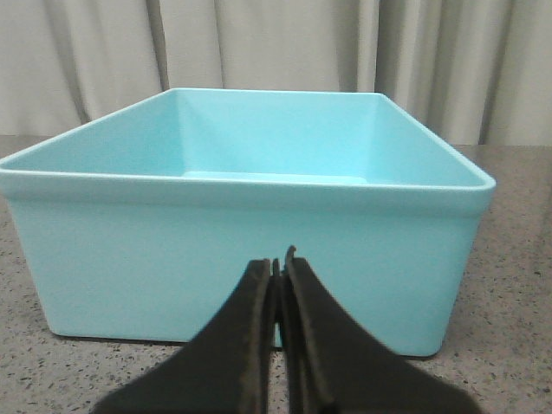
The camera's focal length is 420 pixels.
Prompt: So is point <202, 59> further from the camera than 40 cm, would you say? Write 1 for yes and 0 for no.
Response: 1

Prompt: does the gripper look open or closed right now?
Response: it looks closed, with the two dark fingertips nearly touching.

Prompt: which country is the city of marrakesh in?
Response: marrakesh is in morocco.

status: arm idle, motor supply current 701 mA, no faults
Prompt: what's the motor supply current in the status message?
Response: 701 mA

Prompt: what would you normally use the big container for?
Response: holding or storing things

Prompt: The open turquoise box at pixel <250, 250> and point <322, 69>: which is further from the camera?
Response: Point <322, 69>.

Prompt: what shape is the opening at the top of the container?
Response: it's a rectangle, though it looks slanted from this angle.

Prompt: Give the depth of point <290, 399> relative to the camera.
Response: 10.1 cm.

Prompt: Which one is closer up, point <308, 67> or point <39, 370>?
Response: Point <39, 370>.

